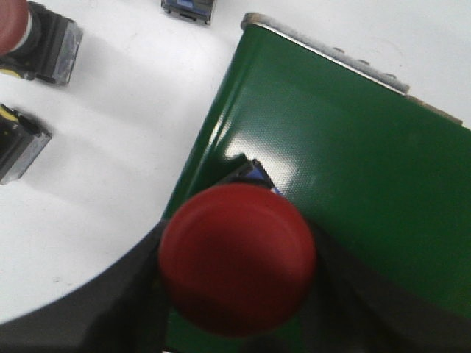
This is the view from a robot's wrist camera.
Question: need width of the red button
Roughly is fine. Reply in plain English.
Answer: About 41 millimeters.

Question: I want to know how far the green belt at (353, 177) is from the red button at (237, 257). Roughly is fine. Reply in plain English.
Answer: About 94 millimeters, straight-line.

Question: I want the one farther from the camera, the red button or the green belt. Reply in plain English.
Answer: The green belt, it's more distant.

